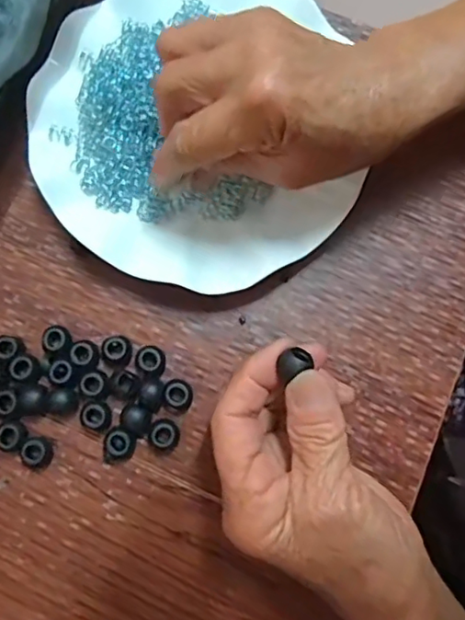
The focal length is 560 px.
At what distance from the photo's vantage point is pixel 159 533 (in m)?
0.285

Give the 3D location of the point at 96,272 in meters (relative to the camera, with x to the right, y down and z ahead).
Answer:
(-0.075, -0.021, 0.301)

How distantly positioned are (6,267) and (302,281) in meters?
0.163

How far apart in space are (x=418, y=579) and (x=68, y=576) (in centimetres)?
16.0

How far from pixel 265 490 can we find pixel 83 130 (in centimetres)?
20.4

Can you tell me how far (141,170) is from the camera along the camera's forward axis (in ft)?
0.976

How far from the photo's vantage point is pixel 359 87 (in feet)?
0.746

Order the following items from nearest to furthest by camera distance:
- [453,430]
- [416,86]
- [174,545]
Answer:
[416,86] < [174,545] < [453,430]

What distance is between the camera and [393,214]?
0.316m

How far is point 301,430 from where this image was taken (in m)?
0.244

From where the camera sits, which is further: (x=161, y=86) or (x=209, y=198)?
(x=209, y=198)

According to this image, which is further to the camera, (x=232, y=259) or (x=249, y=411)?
(x=232, y=259)

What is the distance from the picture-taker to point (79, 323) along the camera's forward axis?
29.8 cm

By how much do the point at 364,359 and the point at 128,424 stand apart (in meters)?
0.127

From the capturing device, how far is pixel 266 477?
0.775 feet

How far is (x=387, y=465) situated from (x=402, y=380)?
43 mm

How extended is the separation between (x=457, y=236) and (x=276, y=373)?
14.3 centimetres

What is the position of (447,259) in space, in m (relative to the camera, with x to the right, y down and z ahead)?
(0.117, -0.029, 0.316)

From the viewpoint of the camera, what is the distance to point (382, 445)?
0.300 meters

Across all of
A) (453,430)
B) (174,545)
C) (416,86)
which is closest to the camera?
(416,86)

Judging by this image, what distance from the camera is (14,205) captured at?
306 millimetres

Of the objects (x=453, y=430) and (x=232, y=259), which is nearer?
(x=232, y=259)

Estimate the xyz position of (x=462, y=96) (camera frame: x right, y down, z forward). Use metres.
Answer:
(0.099, -0.092, 0.241)
